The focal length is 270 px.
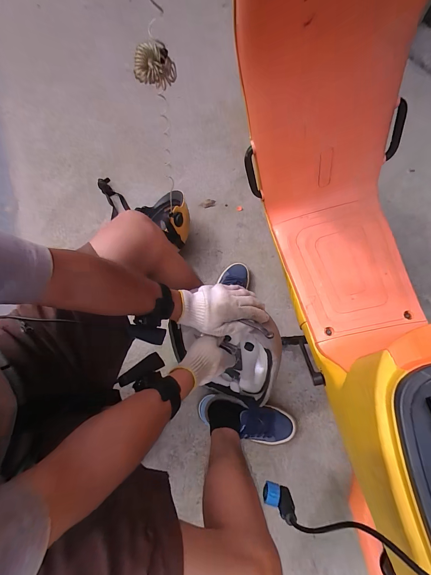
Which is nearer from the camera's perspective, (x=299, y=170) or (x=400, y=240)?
(x=299, y=170)

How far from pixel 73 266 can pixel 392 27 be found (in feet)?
2.06

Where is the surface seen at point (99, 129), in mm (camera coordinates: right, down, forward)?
(-481, -659, 1107)

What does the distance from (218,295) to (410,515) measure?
14.07 inches

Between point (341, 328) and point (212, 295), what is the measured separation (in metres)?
0.32

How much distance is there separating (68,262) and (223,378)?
581mm

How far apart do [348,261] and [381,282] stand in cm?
8.5

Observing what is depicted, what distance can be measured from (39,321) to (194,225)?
0.64 meters

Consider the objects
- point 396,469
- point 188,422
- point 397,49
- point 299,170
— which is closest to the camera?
point 396,469

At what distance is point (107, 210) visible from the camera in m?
0.99

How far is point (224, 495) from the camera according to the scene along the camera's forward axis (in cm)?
45.2

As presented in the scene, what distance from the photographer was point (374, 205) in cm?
68.8

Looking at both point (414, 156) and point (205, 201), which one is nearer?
point (205, 201)

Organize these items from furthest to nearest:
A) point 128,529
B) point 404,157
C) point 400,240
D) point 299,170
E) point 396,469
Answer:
point 404,157 → point 400,240 → point 299,170 → point 128,529 → point 396,469

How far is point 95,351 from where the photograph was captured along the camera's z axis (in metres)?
0.48

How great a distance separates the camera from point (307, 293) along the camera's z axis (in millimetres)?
639

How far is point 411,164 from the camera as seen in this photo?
3.553ft

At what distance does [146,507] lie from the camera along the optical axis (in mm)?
358

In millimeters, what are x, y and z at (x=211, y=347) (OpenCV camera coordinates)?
(-8, 110, 490)

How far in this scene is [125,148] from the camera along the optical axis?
3.520ft

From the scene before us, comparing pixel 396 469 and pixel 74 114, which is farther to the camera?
pixel 74 114

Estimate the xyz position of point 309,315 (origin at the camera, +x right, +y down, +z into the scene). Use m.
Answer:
(0.223, 0.066, 0.630)

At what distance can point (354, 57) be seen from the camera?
0.47 m
